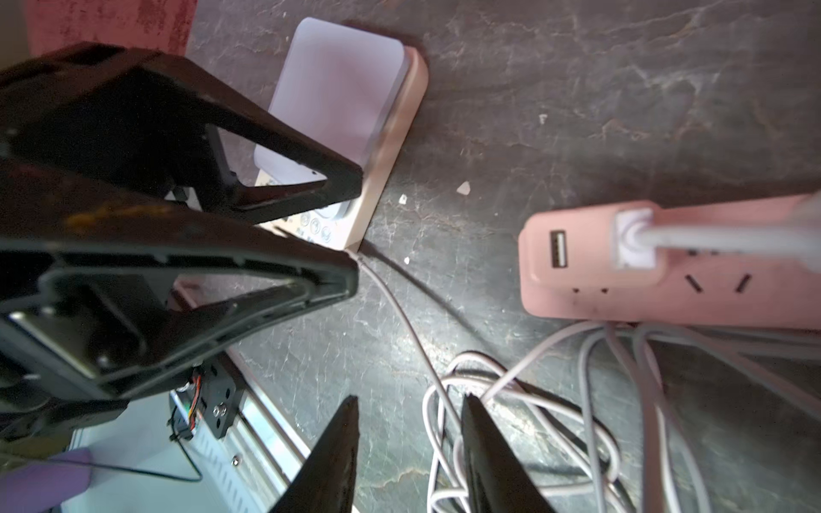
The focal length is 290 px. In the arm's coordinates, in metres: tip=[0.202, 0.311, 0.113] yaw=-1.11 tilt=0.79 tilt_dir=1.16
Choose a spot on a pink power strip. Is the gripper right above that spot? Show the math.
Pink power strip: at (722, 289)
Going straight down, the gripper lands at: (494, 355)
Error right in the image: about 0.095 m
Error up in the image: about 0.039 m
Image right, in the arm's axes = (cos(yaw), sin(yaw)) = (cos(-1.11), sin(-1.11)) = (0.445, -0.896)
Image up, in the arm's axes = (-sin(yaw), cos(yaw)) = (0.896, 0.445)
Move = error right * image right + error up * image up = 0.095 * (0.445, -0.896) + 0.039 * (0.896, 0.445) = (0.077, -0.068) m
New position = tip + move = (0.202, 0.311) + (0.077, -0.068) = (0.279, 0.243) m
Distance to move = sqrt(0.077^2 + (-0.068)^2) = 0.103 m
Lined up (within 0.02 m)? 0.103 >= 0.02, so no
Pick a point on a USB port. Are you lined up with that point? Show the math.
USB port: at (557, 236)
Going straight down, the gripper lands at: (494, 355)
Error right in the image: about 0.044 m
Error up in the image: about 0.056 m
Image right, in the arm's axes = (cos(yaw), sin(yaw)) = (cos(-1.11), sin(-1.11)) = (0.445, -0.896)
Image up, in the arm's axes = (-sin(yaw), cos(yaw)) = (0.896, 0.445)
Move = error right * image right + error up * image up = 0.044 * (0.445, -0.896) + 0.056 * (0.896, 0.445) = (0.070, -0.015) m
New position = tip + move = (0.202, 0.311) + (0.070, -0.015) = (0.272, 0.296) m
Distance to move = sqrt(0.070^2 + (-0.015)^2) = 0.072 m
Lined up (within 0.02 m)? 0.072 >= 0.02, so no
